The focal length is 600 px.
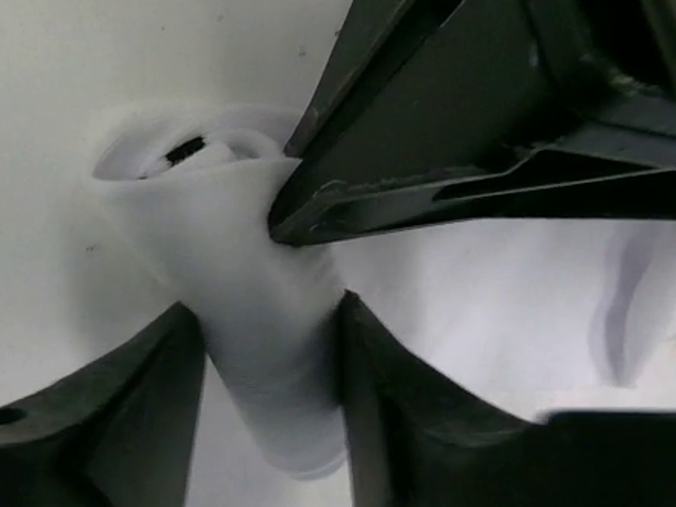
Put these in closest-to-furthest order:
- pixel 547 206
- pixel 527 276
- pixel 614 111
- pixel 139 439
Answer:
pixel 614 111 < pixel 139 439 < pixel 547 206 < pixel 527 276

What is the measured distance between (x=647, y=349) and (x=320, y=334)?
0.16m

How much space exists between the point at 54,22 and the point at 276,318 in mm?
79

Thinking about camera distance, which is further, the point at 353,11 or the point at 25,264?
the point at 25,264

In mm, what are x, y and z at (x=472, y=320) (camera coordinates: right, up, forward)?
(43, -21, 196)

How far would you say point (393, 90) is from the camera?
86mm

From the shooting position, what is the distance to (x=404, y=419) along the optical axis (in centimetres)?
7.6

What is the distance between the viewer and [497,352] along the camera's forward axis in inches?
8.13

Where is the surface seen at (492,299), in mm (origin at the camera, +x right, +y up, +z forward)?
(49, -14, 196)

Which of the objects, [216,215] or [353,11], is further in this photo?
[216,215]

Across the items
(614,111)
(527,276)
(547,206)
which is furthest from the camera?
(527,276)

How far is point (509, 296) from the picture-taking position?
0.20 meters

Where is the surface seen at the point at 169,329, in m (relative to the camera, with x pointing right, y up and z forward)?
(-0.033, -0.015, 0.114)

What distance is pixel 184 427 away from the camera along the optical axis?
0.12 meters

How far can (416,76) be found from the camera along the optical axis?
8.0cm

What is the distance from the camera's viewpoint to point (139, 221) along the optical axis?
122 mm

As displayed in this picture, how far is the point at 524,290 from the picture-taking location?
0.20 meters

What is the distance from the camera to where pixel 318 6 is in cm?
13.8

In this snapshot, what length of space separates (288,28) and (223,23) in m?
0.02

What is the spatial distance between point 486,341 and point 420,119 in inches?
5.43

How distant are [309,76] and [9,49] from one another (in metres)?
0.07

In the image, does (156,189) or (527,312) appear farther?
(527,312)
